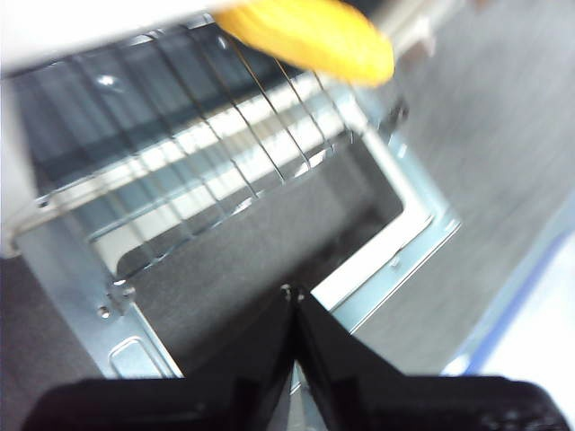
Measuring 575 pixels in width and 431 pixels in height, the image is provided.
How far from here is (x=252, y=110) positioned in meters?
0.342

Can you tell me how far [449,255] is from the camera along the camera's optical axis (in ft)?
1.355

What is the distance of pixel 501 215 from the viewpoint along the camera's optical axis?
0.464 m

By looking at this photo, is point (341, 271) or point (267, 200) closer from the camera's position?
point (341, 271)

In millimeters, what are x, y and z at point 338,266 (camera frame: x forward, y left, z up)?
(301, -32, -37)

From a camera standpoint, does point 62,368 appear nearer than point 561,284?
Yes

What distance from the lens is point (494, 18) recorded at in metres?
0.567

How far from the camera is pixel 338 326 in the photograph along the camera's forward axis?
10.0cm

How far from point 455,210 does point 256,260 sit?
0.233 m

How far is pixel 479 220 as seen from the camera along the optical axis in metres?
0.445

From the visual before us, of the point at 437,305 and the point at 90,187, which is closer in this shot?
the point at 90,187

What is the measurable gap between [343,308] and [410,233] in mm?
91

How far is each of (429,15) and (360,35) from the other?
0.083 m

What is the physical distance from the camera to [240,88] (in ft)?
1.119

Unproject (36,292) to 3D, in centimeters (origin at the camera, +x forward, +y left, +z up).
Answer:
(25.1, 15.8, -4.7)

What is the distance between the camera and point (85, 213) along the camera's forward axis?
0.255 metres

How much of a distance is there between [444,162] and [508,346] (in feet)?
0.656
